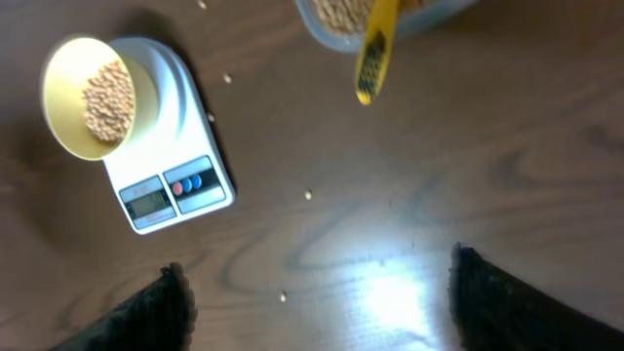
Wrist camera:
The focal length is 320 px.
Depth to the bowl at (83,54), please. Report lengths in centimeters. 31.9 cm.
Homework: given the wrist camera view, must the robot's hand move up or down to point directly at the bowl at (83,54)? Up.
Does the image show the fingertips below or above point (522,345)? Above.
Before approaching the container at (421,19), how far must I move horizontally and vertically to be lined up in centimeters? Right by 8.3 cm, up by 7.9 cm.
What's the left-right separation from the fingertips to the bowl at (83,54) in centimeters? Left by 23.1 cm.
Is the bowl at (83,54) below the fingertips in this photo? No.
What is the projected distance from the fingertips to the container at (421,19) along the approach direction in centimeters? 19.0 cm.
